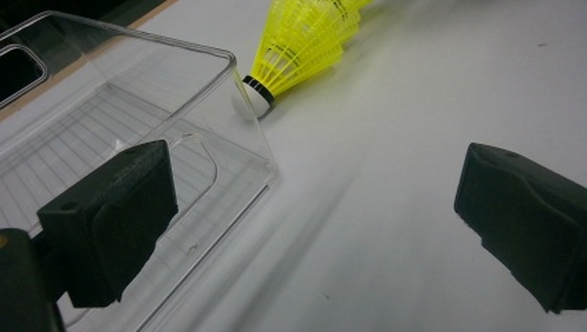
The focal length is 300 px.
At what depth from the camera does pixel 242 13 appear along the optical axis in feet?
1.16

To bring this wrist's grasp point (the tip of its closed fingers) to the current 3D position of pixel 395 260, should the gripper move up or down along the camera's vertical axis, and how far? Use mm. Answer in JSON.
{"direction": "down", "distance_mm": 36}

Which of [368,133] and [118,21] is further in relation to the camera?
[118,21]

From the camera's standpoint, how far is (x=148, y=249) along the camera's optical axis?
0.08 metres

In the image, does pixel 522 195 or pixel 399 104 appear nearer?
pixel 522 195

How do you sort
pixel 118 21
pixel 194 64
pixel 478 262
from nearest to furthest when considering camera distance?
1. pixel 478 262
2. pixel 194 64
3. pixel 118 21

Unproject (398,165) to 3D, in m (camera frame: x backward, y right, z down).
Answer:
(-0.165, 0.058, 0.000)

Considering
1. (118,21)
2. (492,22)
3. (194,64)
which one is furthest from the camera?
(118,21)

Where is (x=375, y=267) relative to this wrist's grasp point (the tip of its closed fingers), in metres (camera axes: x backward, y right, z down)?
(-0.021, 0.027, 0.039)

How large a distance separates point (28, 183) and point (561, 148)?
35.8cm

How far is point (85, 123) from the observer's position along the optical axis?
0.28 meters

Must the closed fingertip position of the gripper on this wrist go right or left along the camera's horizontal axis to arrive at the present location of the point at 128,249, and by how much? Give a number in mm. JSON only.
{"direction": "left", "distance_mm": 48}

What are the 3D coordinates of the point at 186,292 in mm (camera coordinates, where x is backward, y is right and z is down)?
(-147, -52, 63)

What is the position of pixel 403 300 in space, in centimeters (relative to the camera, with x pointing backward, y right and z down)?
(-12.2, 4.6, 5.6)

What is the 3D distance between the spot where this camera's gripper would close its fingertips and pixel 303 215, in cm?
5.1

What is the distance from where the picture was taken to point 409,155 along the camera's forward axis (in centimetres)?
16.7

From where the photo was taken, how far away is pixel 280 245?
15.2 centimetres

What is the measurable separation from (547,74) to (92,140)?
0.34 meters

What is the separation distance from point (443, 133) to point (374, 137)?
0.04m

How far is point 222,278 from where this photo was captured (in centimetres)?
14.8

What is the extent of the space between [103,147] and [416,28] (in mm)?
276

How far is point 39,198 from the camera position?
22.3cm

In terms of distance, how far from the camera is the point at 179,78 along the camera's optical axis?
179mm

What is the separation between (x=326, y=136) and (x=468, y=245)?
9.9 centimetres

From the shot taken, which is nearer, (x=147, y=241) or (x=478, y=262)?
(x=147, y=241)

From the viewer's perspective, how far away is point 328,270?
0.14m

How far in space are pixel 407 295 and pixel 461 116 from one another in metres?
0.11
